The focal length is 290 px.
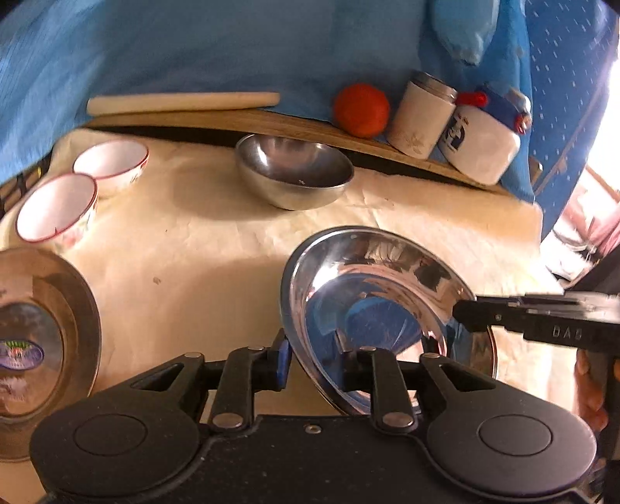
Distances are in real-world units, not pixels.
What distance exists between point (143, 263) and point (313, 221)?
6.71 inches

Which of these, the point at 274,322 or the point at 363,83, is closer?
the point at 274,322

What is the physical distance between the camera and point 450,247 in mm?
338

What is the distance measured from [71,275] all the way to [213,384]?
0.16m

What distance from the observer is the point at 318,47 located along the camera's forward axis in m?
0.28

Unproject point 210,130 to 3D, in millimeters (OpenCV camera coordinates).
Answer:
(-122, -165, 305)

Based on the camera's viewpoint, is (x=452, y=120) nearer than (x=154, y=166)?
No

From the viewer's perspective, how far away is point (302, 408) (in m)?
0.17

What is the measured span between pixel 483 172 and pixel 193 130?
39.3 centimetres

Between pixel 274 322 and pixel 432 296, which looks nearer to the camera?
pixel 274 322

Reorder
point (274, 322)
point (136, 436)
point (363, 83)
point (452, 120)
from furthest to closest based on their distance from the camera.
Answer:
point (452, 120)
point (363, 83)
point (274, 322)
point (136, 436)

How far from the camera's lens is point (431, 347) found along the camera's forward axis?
8.25 inches

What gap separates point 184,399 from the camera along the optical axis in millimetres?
68

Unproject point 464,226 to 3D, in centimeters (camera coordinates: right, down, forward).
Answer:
(22.5, -6.3, 38.9)

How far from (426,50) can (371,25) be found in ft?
0.25

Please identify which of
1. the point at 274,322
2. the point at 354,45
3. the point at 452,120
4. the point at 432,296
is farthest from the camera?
the point at 452,120

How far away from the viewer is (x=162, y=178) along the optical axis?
0.28m

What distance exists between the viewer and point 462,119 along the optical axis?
32.8cm

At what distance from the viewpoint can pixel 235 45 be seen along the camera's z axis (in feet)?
0.87

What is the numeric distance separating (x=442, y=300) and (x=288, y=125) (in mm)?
251

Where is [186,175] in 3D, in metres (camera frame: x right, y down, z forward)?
(-0.142, -0.105, 0.295)

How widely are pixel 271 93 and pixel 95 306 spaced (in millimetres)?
308

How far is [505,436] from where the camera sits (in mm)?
46
